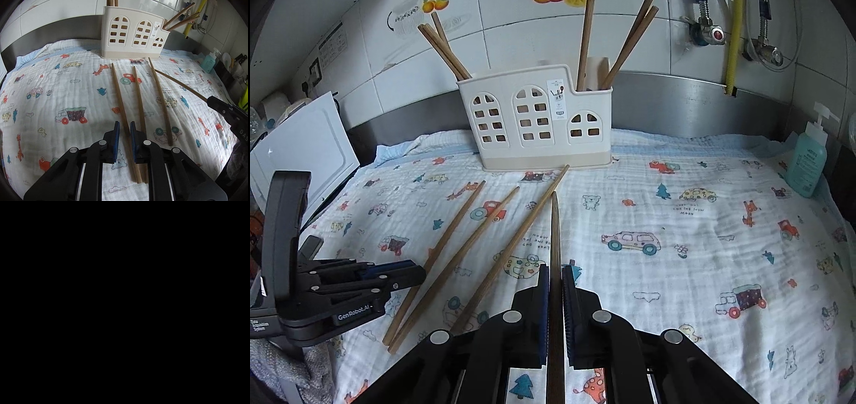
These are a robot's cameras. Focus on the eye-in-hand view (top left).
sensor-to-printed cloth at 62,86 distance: 6 inches
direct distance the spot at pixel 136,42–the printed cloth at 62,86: 8 inches
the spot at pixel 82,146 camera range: 4 inches
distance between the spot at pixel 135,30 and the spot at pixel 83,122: 9 inches
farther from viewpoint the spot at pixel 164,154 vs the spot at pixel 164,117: the spot at pixel 164,117
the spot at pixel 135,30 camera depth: 7 inches
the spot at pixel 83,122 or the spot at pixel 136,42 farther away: the spot at pixel 136,42
